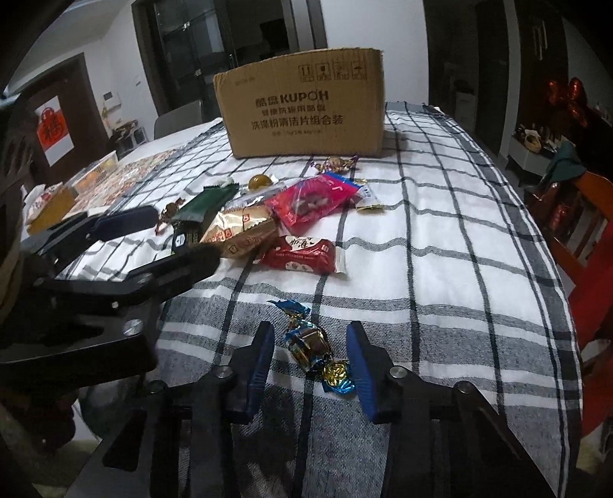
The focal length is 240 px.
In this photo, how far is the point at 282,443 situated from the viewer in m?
0.096

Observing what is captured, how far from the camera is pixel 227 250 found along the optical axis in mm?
168

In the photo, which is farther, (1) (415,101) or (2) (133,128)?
(2) (133,128)

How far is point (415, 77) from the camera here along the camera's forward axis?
3.158 ft

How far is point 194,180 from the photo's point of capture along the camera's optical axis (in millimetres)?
311

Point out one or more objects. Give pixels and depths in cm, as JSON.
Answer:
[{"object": "blue candy", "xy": [310, 341], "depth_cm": 11.5}]

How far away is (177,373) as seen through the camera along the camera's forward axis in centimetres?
12.7

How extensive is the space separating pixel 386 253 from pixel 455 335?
3.11 inches

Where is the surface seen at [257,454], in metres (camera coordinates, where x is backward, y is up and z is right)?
(-0.092, -0.100, -0.028)

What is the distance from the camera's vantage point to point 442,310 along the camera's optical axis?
0.434 ft

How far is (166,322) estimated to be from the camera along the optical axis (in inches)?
6.12

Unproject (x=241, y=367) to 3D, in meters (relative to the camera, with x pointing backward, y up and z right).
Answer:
(-0.080, -0.039, -0.025)

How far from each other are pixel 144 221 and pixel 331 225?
0.155m

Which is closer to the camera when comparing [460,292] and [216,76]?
[460,292]

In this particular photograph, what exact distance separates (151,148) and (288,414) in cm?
106.7

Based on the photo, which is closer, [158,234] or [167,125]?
[158,234]

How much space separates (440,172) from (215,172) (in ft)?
1.071

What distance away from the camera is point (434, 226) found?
0.185m
